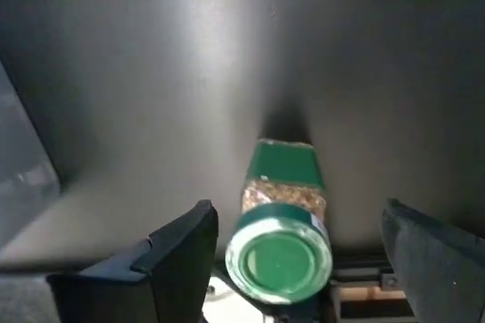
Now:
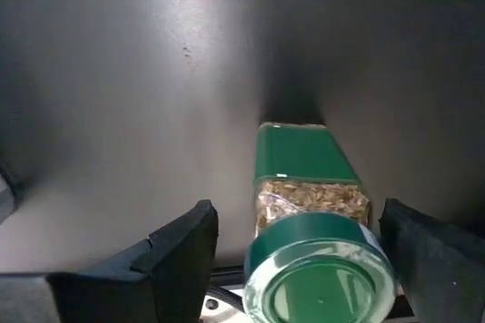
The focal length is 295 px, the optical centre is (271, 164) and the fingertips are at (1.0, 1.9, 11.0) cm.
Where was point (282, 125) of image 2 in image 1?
[274, 142]
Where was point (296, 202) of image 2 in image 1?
[271, 197]
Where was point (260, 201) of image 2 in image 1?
[245, 194]
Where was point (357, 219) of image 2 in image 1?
[314, 213]
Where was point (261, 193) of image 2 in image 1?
[247, 189]
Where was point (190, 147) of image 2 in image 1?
[200, 155]
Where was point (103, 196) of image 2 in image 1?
[128, 191]
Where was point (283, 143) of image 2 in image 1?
[272, 155]
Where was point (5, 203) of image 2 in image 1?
[54, 191]
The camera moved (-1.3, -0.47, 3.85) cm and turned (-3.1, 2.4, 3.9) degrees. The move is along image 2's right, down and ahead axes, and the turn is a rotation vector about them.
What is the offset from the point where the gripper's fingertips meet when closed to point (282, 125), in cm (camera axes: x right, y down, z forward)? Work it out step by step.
In image 1: (274, 142)
Lens distortion: small
Without the rotation = (274, 142) rotated by (3.1, -2.4, -3.9) degrees = (260, 126)
Shift in x = 260 − 282 = -22 px
Pixels from centre = 260 − 271 = -11 px
Depth = (focal length × move right − pixels from centre × move ahead) ÷ shift = (295 × (-1.3) − (-11) × 3.85) ÷ (-22) = (-383.5 − (-42.35)) ÷ (-22) = -341.15 ÷ (-22) = 15.5 cm
Right of the camera = (x − centre x) × depth ÷ focal length = (282 − 271) × 15.5 ÷ 295 = 0.6 cm
Down from the camera = (y − centre y) × depth ÷ focal length = (125 − 164) × 15.5 ÷ 295 = -2.0 cm
From the fingertips = (right, down, depth) − fingertips = (0.6, -2.0, 15.5) − (1.0, 1.9, 11.0) = (-0.4, -3.9, 4.5) cm
Would the fingertips close on that exact spot? no
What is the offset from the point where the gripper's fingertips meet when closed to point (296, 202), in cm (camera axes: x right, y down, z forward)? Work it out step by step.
In image 1: (271, 197)
Lens distortion: small
Without the rotation = (271, 197) rotated by (3.1, -2.4, -3.9) degrees = (260, 181)
Shift in x = 260 − 296 = -36 px
Pixels from centre = 260 − 271 = -11 px
Depth = (focal length × move right − pixels from centre × move ahead) ÷ shift = (295 × (-1.3) − (-11) × 3.85) ÷ (-36) = (-383.5 − (-42.35)) ÷ (-36) = -341.15 ÷ (-36) = 9.5 cm
Right of the camera = (x − centre x) × depth ÷ focal length = (296 − 271) × 9.5 ÷ 295 = 0.8 cm
Down from the camera = (y − centre y) × depth ÷ focal length = (202 − 164) × 9.5 ÷ 295 = 1.2 cm
From the fingertips = (right, down, depth) − fingertips = (0.8, 1.2, 9.5) − (1.0, 1.9, 11.0) = (-0.2, -0.7, -1.5) cm
Would the fingertips close on that exact spot? maybe
